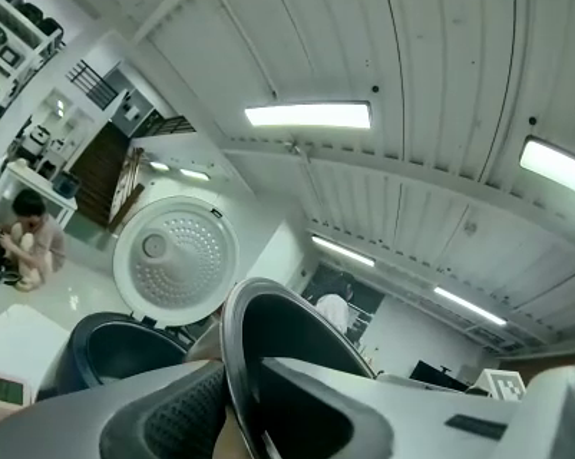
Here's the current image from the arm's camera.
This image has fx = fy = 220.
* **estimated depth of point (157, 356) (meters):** 0.3
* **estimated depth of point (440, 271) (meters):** 3.2
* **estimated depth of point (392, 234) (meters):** 3.3
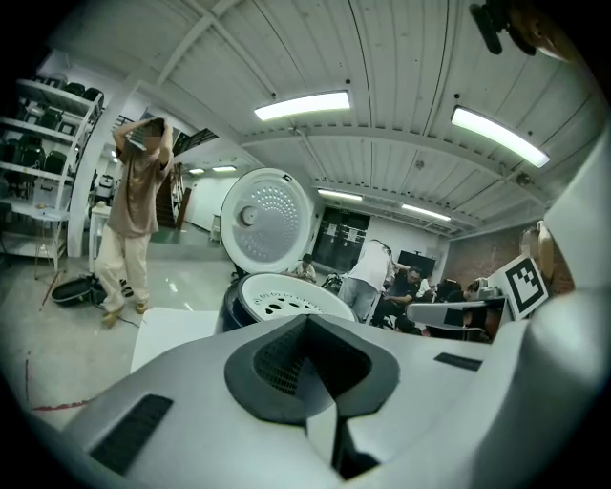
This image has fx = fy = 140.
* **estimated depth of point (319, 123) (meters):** 1.9
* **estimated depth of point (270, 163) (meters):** 3.6
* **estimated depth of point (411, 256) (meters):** 4.0
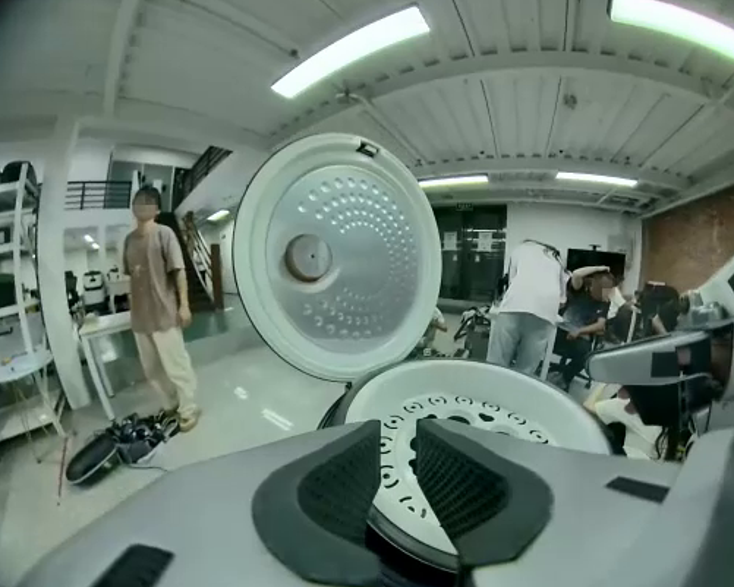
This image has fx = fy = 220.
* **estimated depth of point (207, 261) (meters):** 4.0
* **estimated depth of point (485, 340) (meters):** 1.8
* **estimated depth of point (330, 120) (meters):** 2.1
